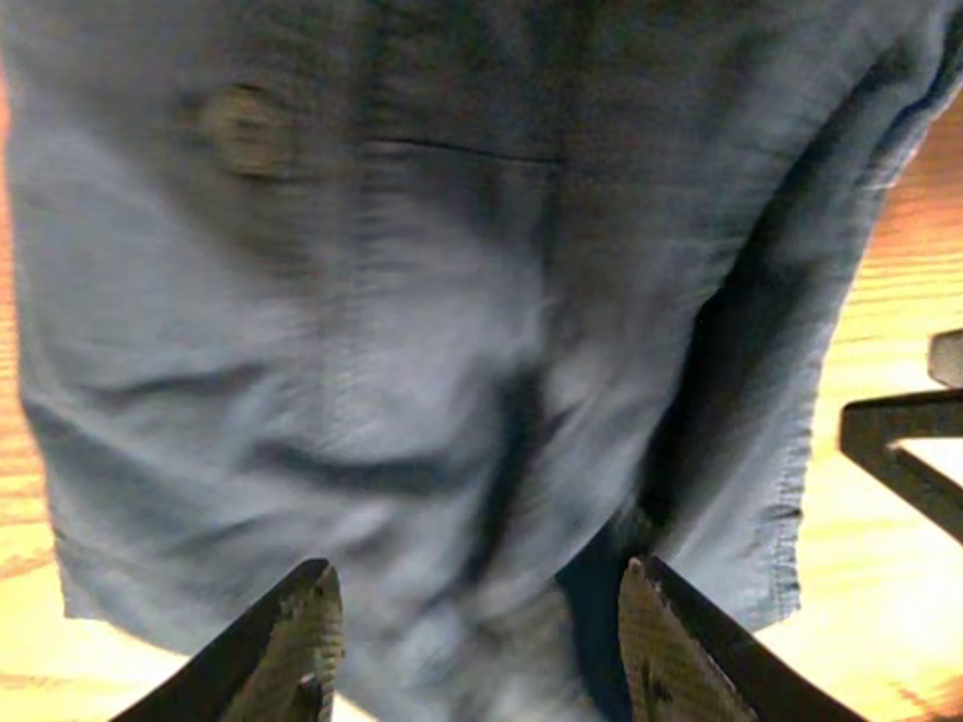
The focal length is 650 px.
1. From the fingertips, how would one move along the gripper's axes to arrive at the button @ [243, 123]?
[A] 0.07 m to the left / 0.05 m up / 0.13 m forward [B] 0.07 m to the left / 0.05 m down / 0.13 m forward [C] 0.07 m to the right / 0.05 m down / 0.13 m forward [D] 0.07 m to the right / 0.05 m up / 0.13 m forward
[A] 0.07 m to the left / 0.05 m up / 0.13 m forward
2. Is the gripper going to be short of the navy fabric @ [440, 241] even after moving 0.2 m in the direction it points?
[A] No [B] Yes
[A] No
3. Is the navy fabric to the gripper's left or to its right?
[A] left [B] right
[A] left
